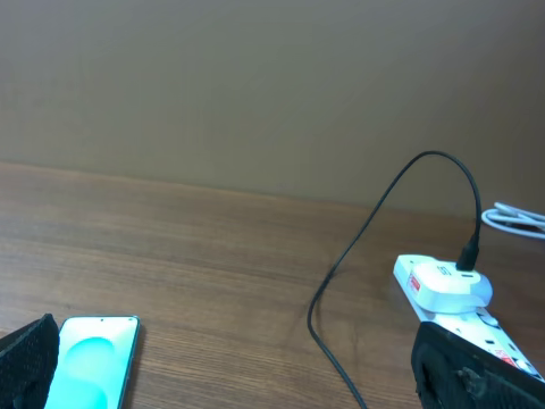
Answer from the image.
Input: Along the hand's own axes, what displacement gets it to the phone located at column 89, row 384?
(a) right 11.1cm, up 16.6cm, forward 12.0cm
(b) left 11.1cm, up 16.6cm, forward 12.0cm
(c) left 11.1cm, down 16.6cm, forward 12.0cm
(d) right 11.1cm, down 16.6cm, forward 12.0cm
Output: c
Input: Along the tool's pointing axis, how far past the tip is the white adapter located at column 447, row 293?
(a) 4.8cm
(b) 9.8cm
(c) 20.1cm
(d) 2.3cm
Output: c
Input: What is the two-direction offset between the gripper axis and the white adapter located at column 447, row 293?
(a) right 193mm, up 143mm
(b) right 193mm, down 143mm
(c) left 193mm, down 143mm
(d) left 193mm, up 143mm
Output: b
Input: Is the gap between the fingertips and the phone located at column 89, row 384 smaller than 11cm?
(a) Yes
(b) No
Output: b
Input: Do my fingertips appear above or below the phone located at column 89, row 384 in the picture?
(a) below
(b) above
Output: b
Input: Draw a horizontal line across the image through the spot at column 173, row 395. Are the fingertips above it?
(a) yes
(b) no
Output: a
